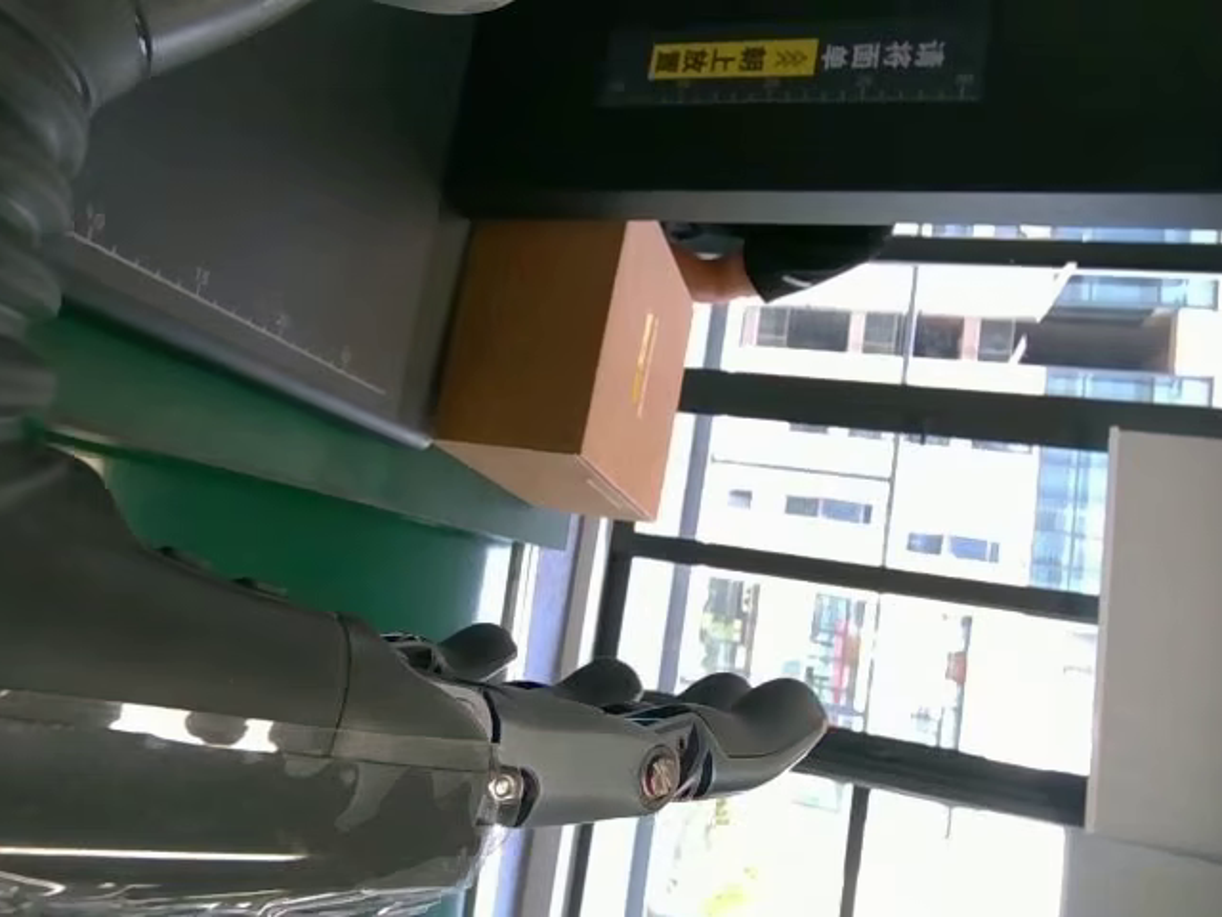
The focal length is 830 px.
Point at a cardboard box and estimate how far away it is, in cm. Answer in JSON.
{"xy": [560, 381], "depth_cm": 52.0}
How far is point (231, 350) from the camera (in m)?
0.36
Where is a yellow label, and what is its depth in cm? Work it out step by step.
Location: (774, 58)
Edges: (649, 61), (815, 57)
Size in pixels = sqrt((815 - 649)^2 + (61 - 57)^2) = 166 px
True size ≈ 9.1 cm
Depth = focal length * true size / size in pixels = 830 * 9.1 / 166 = 45.5 cm
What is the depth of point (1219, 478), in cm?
188.9
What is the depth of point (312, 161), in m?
0.39
